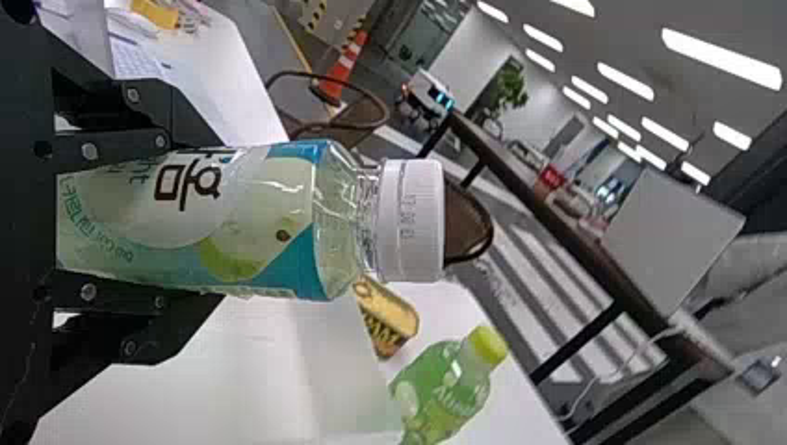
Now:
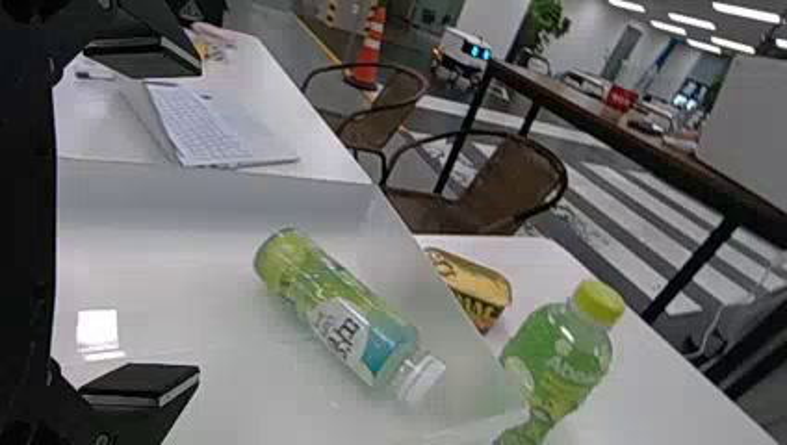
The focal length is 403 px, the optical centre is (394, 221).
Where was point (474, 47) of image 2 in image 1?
[440, 94]
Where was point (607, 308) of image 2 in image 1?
[493, 352]
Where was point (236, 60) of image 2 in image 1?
[207, 38]
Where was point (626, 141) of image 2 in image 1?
[548, 216]
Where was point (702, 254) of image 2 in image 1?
[590, 330]
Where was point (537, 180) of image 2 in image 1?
[467, 230]
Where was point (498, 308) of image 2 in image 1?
[403, 338]
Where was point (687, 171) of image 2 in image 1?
[591, 254]
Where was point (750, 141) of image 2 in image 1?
[642, 242]
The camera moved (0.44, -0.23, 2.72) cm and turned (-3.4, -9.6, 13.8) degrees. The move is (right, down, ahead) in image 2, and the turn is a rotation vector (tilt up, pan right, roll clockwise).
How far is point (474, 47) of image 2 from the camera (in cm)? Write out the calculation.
Same point in image 1: (440, 94)
Lens distortion: small
With the camera's turn undone = (440, 94) rotated by (3.4, 9.6, -13.8) degrees = (475, 47)
Parallax in x = 475 - 474 = 1 px, too small to triangulate
Depth ≈ 623.7 cm
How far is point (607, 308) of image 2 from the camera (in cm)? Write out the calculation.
Same point in image 1: (493, 352)
Lens distortion: small
With the camera's turn undone = (493, 352) rotated by (3.4, 9.6, -13.8) degrees = (593, 297)
Parallax in x = 593 - 607 = -14 px
Pixels from centre = 593 - 394 = 199 px
Depth = (focal length × move right - pixels from centre × move ahead) / parallax = (403 × 0.44 - 199 × 2.72) / (-14) = (177.32 - 541.28) / (-14) = -363.96 / (-14) = 26.0 cm
